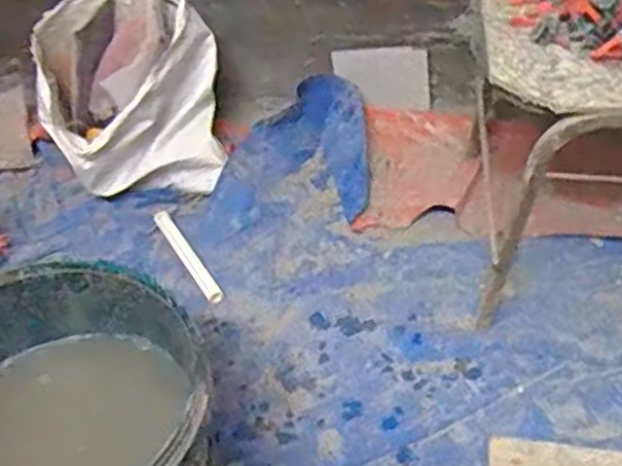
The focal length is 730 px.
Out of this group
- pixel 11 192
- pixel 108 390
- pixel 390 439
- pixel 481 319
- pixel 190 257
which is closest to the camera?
pixel 108 390

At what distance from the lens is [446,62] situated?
140.1cm

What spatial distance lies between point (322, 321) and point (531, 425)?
33.0cm

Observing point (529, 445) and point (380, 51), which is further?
point (380, 51)

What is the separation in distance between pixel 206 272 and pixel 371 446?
0.398 m

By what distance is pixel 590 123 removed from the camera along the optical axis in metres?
0.794

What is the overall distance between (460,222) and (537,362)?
0.290 meters

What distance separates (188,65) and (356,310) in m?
0.489

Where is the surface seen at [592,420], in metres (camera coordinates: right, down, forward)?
(0.377, 0.250, 0.970)

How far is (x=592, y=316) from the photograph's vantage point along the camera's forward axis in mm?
1076

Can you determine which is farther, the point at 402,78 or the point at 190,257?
the point at 402,78

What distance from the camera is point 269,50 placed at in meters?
1.375

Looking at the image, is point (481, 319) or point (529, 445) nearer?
point (529, 445)

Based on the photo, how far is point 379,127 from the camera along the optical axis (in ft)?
4.559

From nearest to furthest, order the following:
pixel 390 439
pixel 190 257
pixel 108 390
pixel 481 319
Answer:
pixel 108 390 < pixel 390 439 < pixel 481 319 < pixel 190 257

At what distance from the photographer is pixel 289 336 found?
3.552 ft

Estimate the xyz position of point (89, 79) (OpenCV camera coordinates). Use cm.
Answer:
(-37.0, -25.7, 121.5)

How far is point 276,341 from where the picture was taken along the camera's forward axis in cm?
107.7

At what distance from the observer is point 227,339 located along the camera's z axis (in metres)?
1.084

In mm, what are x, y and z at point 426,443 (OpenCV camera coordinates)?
(152, 278, 961)

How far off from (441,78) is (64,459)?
975 mm

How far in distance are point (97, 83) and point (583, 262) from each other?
0.845 metres

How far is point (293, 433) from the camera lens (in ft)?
3.218
